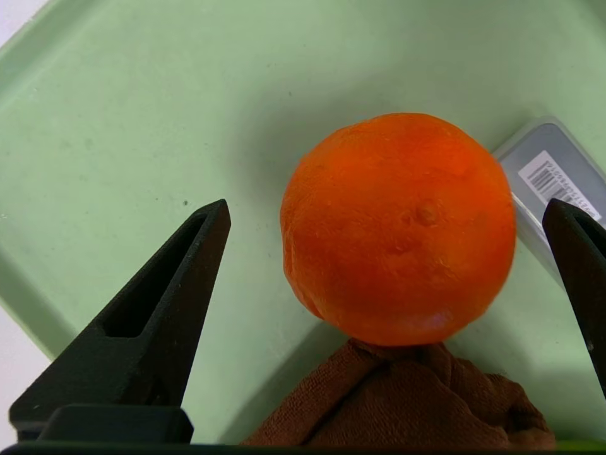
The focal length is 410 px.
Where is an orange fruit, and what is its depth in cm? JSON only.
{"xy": [398, 210], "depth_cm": 10.1}
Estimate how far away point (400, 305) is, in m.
0.105
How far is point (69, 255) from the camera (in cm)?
18.1
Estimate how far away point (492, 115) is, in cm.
16.8
